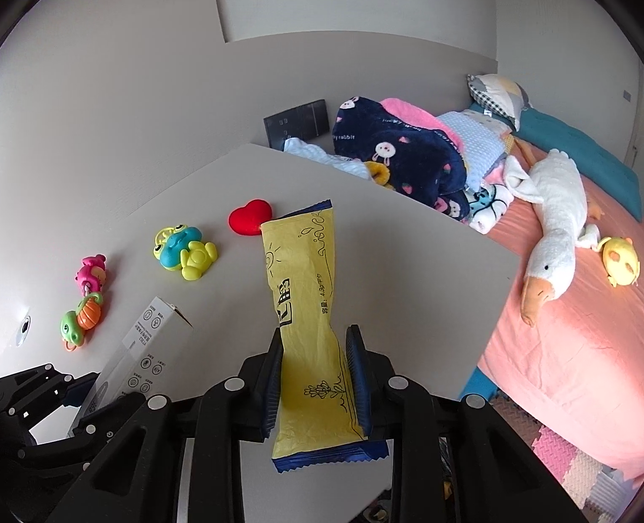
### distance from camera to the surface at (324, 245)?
13.3 cm

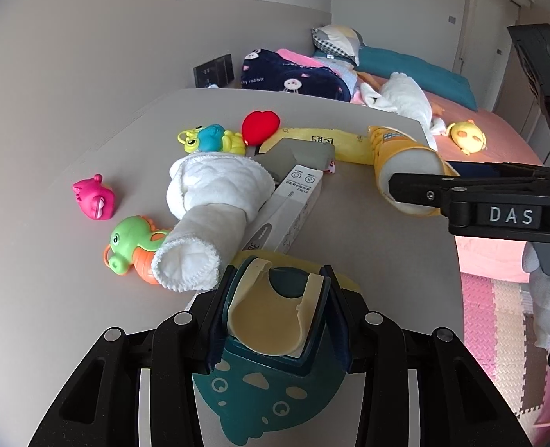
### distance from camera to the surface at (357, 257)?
17.8 cm

